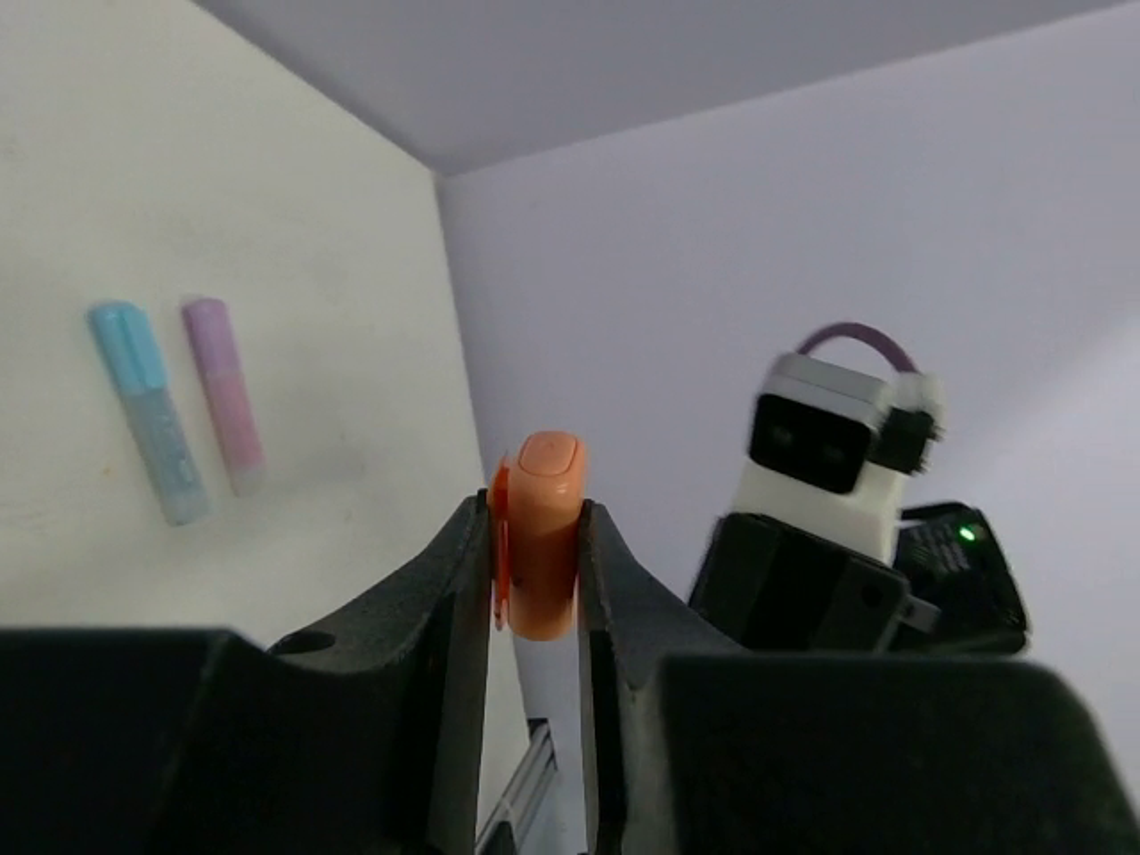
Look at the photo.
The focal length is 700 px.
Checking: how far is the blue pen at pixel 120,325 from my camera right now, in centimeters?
It's 34.3 centimeters away.
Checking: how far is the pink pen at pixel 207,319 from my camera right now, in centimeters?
It's 39.9 centimeters away.
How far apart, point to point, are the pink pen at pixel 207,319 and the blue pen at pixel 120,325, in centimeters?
5.9 centimeters
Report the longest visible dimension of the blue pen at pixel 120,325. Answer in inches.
around 4.7 inches
